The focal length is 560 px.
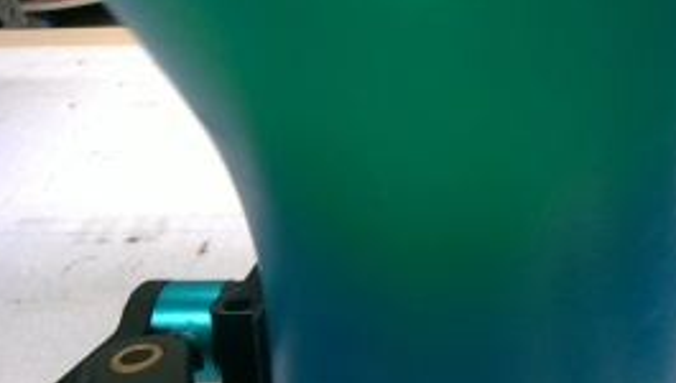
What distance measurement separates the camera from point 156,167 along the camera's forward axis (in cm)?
28.6

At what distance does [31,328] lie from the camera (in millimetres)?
208

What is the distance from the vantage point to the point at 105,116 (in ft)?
1.11

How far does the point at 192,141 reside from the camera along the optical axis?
0.30m

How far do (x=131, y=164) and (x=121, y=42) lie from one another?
187mm

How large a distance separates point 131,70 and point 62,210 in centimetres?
15.4

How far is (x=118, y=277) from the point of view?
0.22 m

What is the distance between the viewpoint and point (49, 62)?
417 millimetres

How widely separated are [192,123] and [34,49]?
20.1 centimetres

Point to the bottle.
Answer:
[478,185]

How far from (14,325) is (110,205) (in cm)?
6.8

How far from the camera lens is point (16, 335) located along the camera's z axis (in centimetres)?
20.6

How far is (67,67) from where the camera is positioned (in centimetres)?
40.8

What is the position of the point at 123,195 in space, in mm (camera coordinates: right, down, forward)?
(-96, 2, 269)

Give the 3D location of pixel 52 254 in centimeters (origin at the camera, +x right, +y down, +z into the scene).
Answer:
(-11.4, 2.6, 24.1)
